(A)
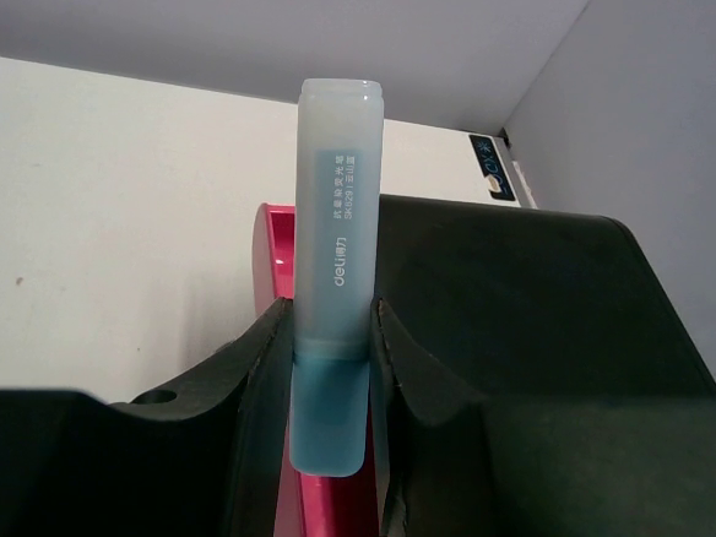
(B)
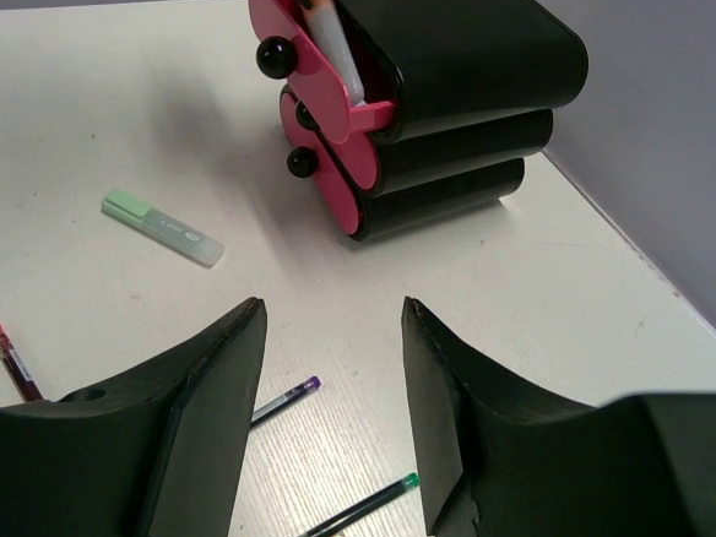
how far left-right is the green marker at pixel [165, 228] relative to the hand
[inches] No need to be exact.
Left by 6 inches
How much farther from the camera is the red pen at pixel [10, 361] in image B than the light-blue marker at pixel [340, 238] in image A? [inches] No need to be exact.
8 inches
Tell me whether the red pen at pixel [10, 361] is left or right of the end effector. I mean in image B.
Left
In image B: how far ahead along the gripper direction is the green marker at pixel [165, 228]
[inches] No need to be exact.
8 inches
